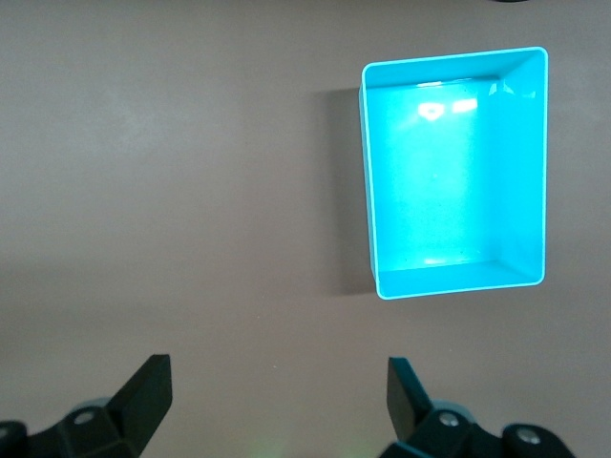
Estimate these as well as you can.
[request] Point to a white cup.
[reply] no white cup visible
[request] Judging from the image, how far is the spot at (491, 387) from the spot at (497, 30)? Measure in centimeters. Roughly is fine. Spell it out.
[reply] sixty centimetres
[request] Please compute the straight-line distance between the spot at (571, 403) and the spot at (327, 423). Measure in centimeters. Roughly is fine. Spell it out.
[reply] forty-five centimetres
